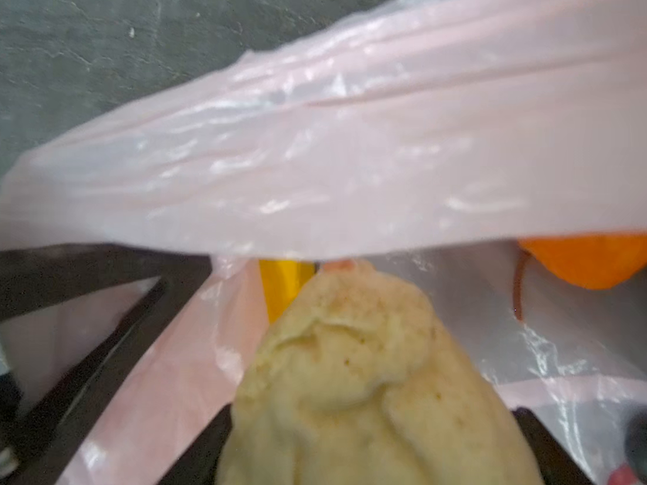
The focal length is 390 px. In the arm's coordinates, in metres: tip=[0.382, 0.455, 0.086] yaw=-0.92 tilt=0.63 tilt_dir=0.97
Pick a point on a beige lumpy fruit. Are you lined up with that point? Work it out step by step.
Beige lumpy fruit: pixel (377, 426)
Going straight down, the gripper lands at: (375, 424)
Gap right in the image ≈ 0.007 m
Gap up in the image ≈ 0.011 m
Image right, in the arm's axes = (cos(yaw), sin(yaw)) = (cos(-0.92), sin(-0.92)) = (0.606, -0.796)
Image up, in the arm's axes = (-sin(yaw), cos(yaw)) = (0.796, 0.606)
Move = gap right × image right + gap up × image up = 0.007 × (0.606, -0.796) + 0.011 × (0.796, 0.606) = (0.013, 0.001) m
New position = tip + move = (0.382, 0.455) + (0.013, 0.001) = (0.395, 0.456) m
Distance to move = √(0.013² + 0.001²) = 0.013 m
Lined up (within 0.02 m)? 0.013 < 0.02, so yes
